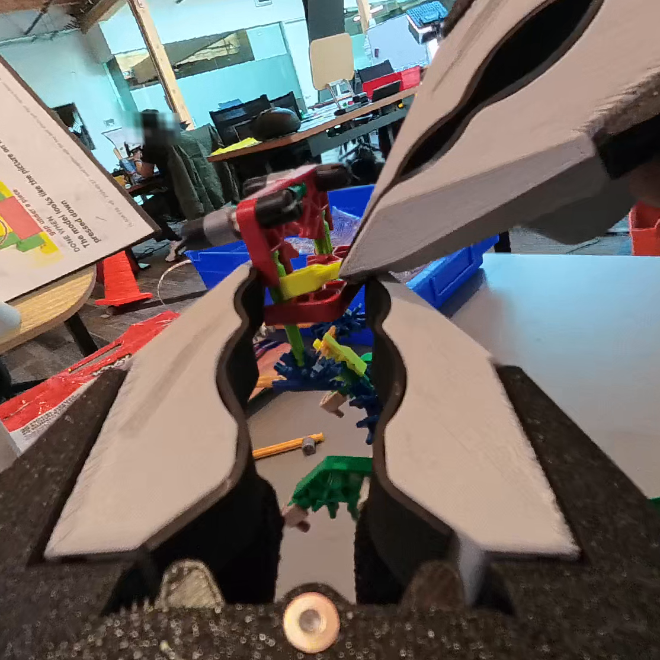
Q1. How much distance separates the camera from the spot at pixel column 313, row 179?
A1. 144 millimeters

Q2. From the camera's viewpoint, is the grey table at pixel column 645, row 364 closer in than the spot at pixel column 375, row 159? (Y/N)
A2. Y

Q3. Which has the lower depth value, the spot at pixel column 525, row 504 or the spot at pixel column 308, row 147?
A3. the spot at pixel column 525, row 504

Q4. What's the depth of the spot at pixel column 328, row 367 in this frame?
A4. 151 millimeters

